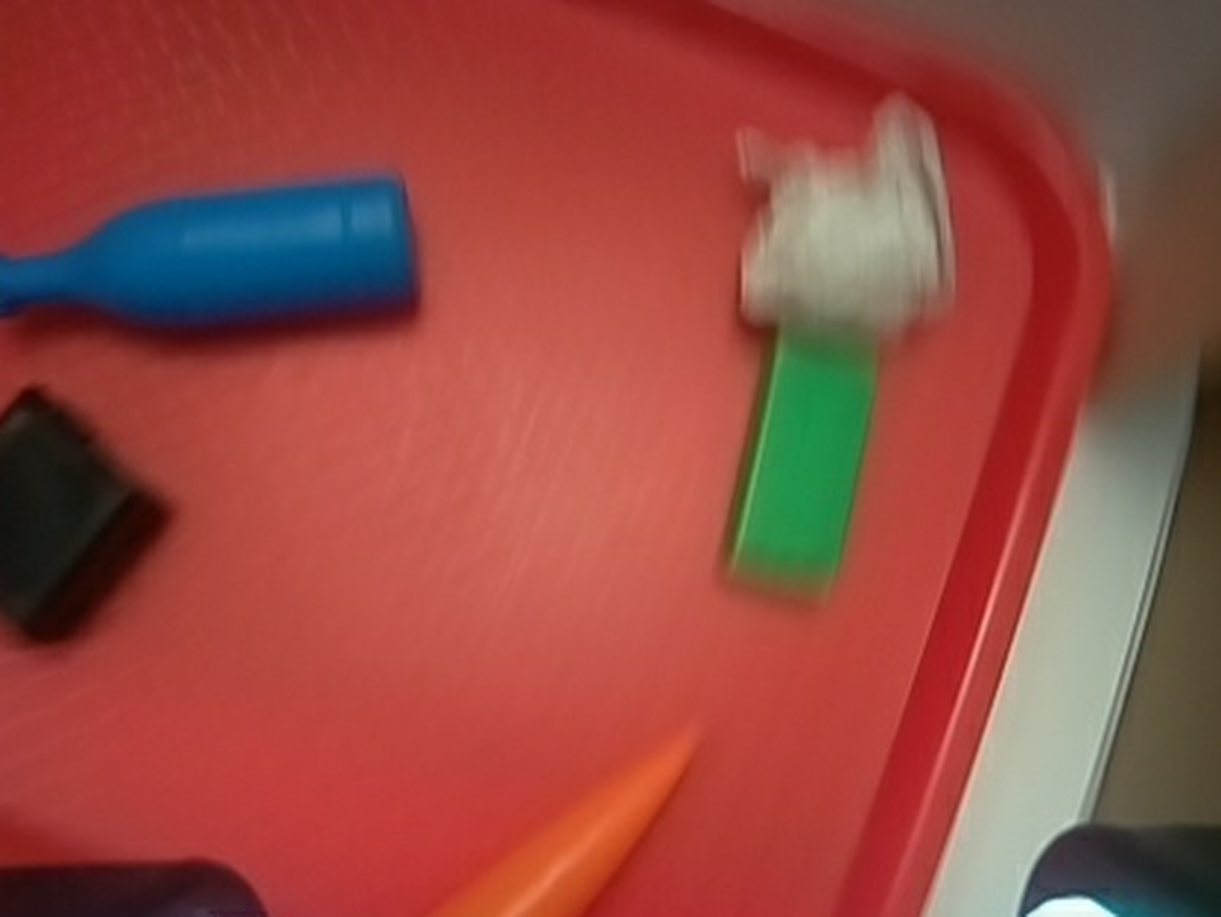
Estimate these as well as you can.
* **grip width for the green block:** 3.1 cm
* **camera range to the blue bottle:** 24.5 cm
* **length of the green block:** 6.9 cm
